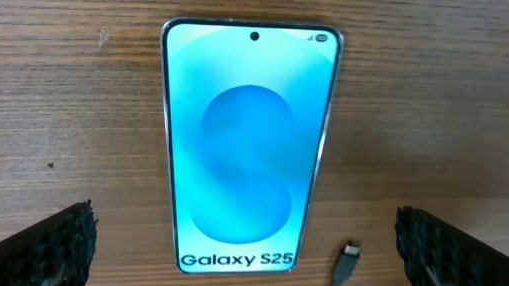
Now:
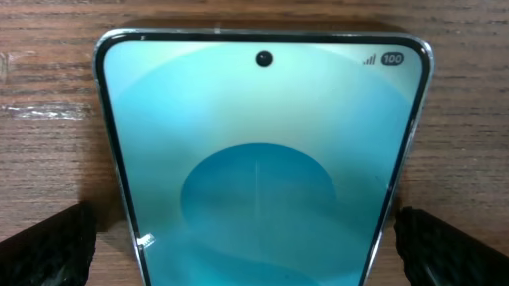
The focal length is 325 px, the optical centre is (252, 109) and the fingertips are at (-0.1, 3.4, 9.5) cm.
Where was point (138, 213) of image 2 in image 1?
[174, 131]
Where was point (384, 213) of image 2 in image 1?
[322, 132]
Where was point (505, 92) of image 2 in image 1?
[388, 62]
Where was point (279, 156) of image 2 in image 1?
[261, 94]
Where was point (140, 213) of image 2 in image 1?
[175, 133]
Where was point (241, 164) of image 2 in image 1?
[239, 98]
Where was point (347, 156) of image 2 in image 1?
[299, 94]
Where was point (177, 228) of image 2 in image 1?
[198, 144]
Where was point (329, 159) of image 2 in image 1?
[289, 95]
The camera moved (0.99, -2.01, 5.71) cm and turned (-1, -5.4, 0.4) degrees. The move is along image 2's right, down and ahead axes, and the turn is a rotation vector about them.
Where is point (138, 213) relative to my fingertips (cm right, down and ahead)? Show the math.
Match in image 1: (174, 131)
Lens distortion: small
With the camera's turn undone = (174, 131) rotated by (1, 5.4, -0.4) degrees = (206, 125)
Disparity in y = 125 - 213 = -88 px
Pixels from centre = 125 - 109 = 16 px
Depth = (focal length · move down - pixels from centre · move ahead) / disparity = (325 · (-2.01) - 16 · 5.71) / (-88) = (-653.25 - 91.36) / (-88) = -744.61 / (-88) = 8.5 cm
Right of the camera = (x - centre x) · depth / focal length = (138 - 252) · 8.5 / 325 = -3.0 cm
Down from the camera = (y - centre y) · depth / focal length = (213 - 109) · 8.5 / 325 = 2.7 cm
Offset = (right, down, depth) - fingertips = (-3.0, 2.7, 8.5) - (-0.1, 3.4, 9.5) = (-2.9, -0.7, -1.0) cm
If I closed now, would that point be between the fingertips? maybe
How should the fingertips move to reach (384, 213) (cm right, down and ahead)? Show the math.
Match in image 1: (322, 132)
Lens distortion: small
With the camera's turn undone = (322, 132) rotated by (1, 5.4, -0.4) degrees = (355, 126)
Disparity in y = 126 - 213 = -87 px
Pixels from centre = 126 - 109 = 17 px
Depth = (focal length · move down - pixels from centre · move ahead) / disparity = (325 · (-2.01) - 17 · 5.71) / (-87) = (-653.25 - 97.07) / (-87) = -750.32 / (-87) = 8.6 cm
Right of the camera = (x - centre x) · depth / focal length = (384 - 252) · 8.6 / 325 = 3.5 cm
Down from the camera = (y - centre y) · depth / focal length = (213 - 109) · 8.6 / 325 = 2.8 cm
Offset = (right, down, depth) - fingertips = (3.5, 2.8, 8.6) - (-0.1, 3.4, 9.5) = (3.6, -0.6, -0.9) cm
If I closed now, would that point be between the fingertips? maybe
